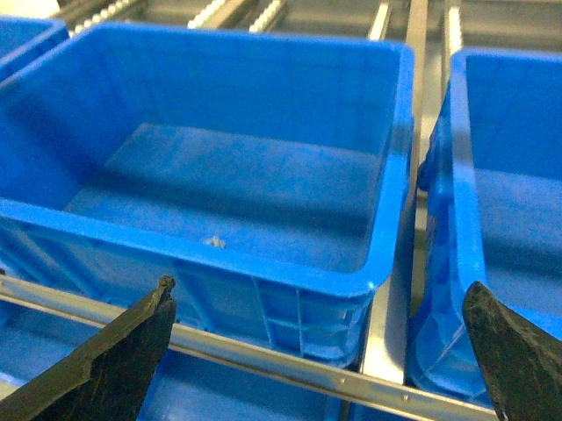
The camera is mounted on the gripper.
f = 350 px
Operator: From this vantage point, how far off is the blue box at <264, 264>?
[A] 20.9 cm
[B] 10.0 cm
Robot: [A]
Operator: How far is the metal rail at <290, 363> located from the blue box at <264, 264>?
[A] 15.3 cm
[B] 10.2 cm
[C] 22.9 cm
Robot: [A]
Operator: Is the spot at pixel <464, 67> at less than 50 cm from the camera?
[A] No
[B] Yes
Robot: [B]
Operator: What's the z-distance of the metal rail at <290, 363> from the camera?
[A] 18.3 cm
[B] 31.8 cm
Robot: [B]
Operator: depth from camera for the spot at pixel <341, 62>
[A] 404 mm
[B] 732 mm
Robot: [A]
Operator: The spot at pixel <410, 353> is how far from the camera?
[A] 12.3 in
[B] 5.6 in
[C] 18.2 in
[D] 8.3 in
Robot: [A]
